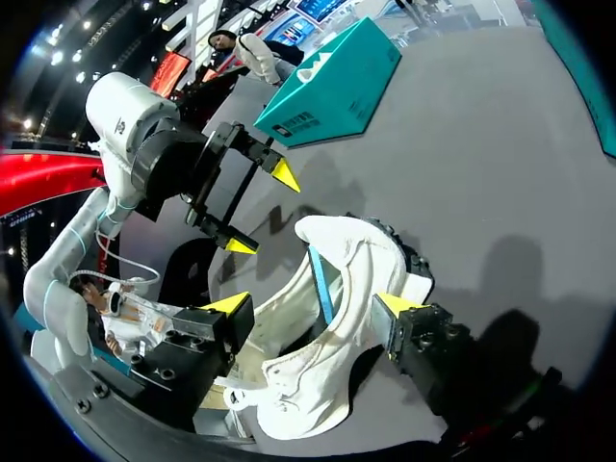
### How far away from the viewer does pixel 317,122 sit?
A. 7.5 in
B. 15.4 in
B

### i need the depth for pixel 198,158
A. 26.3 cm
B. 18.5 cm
B

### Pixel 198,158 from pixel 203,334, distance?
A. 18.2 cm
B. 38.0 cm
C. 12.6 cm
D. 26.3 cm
A

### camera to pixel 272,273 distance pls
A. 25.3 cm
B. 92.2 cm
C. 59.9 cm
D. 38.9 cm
D

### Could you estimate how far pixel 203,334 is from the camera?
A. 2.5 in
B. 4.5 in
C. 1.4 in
A

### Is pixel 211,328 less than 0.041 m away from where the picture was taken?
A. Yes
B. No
B

